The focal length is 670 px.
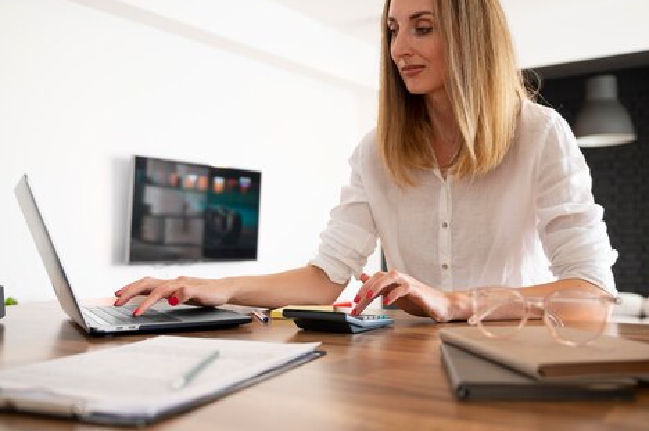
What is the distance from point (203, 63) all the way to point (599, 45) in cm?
324

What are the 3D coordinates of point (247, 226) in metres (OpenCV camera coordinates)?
(-0.60, 0.09, 5.23)

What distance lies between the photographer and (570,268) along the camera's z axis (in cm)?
134

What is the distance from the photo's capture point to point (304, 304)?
1.47m

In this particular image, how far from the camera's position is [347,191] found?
70.1 inches

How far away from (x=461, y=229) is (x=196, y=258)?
3428 mm

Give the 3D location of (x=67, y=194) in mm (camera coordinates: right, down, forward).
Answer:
(-1546, -125, 4077)

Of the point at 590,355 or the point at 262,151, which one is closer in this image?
the point at 590,355

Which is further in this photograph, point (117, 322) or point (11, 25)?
point (11, 25)

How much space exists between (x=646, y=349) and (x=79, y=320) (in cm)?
78

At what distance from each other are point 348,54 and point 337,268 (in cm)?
489

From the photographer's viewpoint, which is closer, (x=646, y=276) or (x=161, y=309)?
(x=161, y=309)

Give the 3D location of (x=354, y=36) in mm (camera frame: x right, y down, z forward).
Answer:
(279, -1666, 6213)

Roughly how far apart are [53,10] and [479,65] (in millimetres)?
3260

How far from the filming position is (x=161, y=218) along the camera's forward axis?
4.57 metres

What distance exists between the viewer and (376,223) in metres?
1.75

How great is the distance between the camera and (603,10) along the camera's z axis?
543 centimetres

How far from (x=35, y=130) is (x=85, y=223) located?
0.64 meters

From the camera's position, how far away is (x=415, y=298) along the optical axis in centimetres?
109

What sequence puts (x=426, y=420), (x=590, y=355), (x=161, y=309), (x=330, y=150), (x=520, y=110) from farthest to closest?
(x=330, y=150)
(x=520, y=110)
(x=161, y=309)
(x=590, y=355)
(x=426, y=420)

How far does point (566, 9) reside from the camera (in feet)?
18.2

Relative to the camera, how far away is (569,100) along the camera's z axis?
6.49 metres

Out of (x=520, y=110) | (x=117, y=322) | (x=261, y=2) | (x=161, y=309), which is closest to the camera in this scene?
(x=117, y=322)
